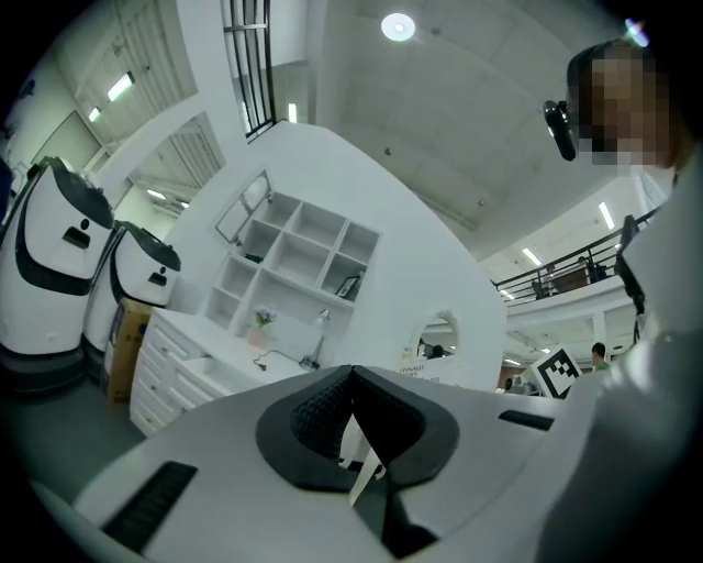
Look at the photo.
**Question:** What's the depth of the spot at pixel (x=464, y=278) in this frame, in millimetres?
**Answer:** Estimated at 1564 millimetres.

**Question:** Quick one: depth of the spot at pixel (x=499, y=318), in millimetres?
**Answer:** Around 1520 millimetres.

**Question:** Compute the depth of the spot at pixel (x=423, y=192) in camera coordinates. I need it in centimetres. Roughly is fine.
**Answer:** 445 centimetres.

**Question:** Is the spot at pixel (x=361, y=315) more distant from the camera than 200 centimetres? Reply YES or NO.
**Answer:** NO.

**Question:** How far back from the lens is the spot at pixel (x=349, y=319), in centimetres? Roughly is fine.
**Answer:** 104 centimetres.

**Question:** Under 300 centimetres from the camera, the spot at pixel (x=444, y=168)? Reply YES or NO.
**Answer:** NO.

